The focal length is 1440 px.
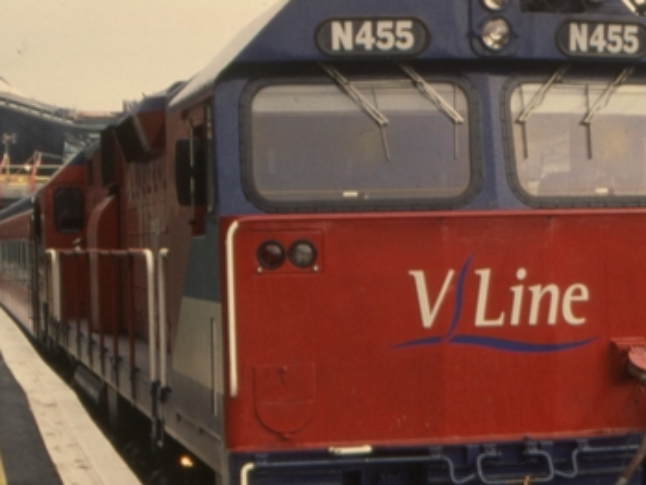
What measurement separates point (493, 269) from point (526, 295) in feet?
0.68

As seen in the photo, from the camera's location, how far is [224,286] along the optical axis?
6.47m

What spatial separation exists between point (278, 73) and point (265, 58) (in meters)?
0.12

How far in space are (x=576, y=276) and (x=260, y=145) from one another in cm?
159

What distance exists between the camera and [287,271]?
21.3 feet

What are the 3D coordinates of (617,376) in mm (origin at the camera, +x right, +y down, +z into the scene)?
(1387, 630, 6687)

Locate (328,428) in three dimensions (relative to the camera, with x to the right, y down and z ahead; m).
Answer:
(0.02, 0.84, 6.47)

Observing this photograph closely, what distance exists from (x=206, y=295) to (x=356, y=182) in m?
0.97

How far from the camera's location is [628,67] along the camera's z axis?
6975 millimetres

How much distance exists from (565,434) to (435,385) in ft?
2.17

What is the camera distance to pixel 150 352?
9088mm

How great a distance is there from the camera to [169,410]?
8430 mm

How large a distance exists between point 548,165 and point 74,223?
717 cm

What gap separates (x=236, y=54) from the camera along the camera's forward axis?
21.8ft

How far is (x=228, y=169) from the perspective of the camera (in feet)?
21.5

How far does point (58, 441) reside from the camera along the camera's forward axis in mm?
11068

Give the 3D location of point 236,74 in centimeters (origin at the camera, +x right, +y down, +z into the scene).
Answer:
(-39, -76, 665)

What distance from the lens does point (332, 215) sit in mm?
6527
